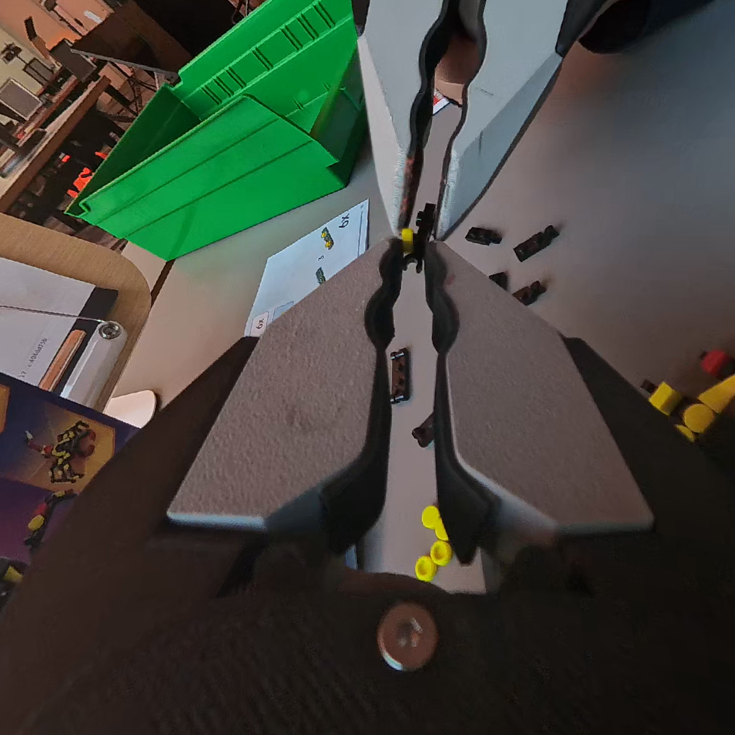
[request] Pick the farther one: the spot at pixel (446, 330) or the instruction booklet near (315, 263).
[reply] the instruction booklet near (315, 263)
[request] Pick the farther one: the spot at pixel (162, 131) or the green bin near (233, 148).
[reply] the spot at pixel (162, 131)
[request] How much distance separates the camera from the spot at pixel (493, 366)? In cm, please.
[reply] approximately 8.8cm
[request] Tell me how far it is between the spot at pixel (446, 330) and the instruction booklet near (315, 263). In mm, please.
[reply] approximately 266mm
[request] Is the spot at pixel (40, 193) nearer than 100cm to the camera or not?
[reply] no
